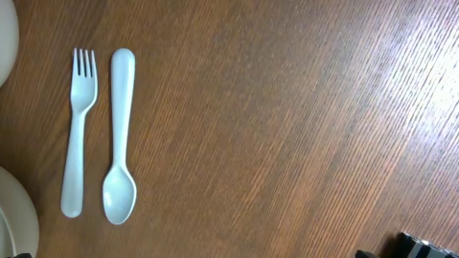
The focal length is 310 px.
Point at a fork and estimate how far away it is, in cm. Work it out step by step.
Location: (83, 94)
Edge pixels: (73, 217), (87, 50)
Size in pixels = sqrt((87 - 73)^2 + (217 - 50)^2) = 168 px
Real size ≈ 16.2 cm
Distance = focal length * real size / size in pixels = 310 * 16.2 / 168 = 29.9 cm
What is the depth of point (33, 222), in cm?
29.1
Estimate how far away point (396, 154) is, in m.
0.266
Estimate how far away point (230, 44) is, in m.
0.270
